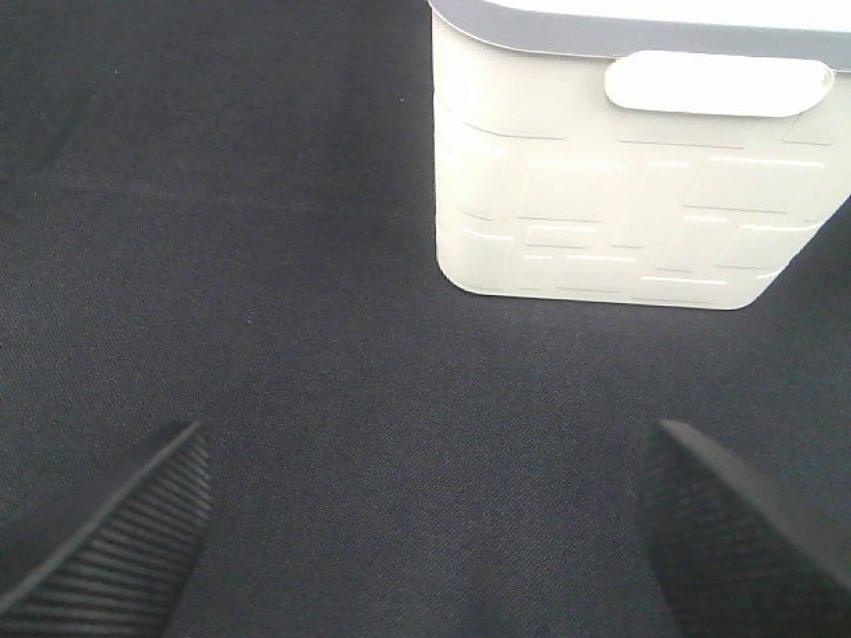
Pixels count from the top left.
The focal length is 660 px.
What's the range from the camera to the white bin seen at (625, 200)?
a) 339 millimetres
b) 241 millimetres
a

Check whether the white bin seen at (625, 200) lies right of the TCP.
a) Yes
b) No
a

